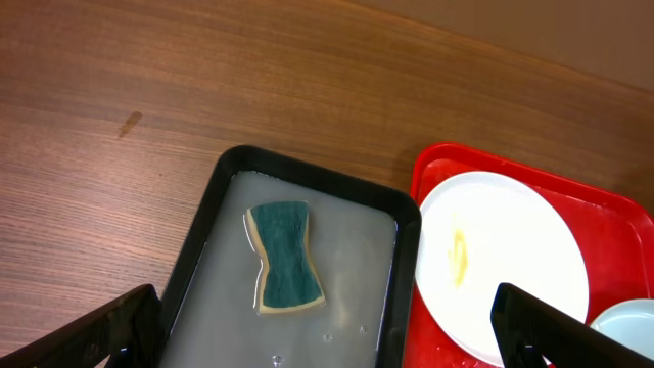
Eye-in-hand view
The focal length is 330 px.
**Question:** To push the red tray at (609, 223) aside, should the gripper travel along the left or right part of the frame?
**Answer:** Right.

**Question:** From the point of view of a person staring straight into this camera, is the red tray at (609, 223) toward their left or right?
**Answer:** Left.

